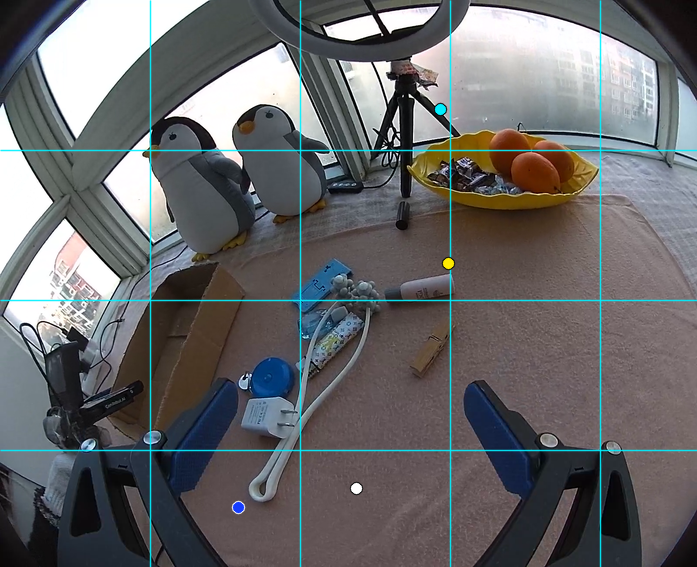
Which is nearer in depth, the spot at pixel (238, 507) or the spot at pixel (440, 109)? spot at pixel (238, 507)
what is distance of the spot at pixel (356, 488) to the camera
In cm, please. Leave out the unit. 18.7
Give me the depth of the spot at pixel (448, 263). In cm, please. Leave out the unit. 29.3
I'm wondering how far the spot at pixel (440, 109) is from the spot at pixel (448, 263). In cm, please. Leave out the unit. 33.9
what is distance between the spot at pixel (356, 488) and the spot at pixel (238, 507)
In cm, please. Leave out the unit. 13.0
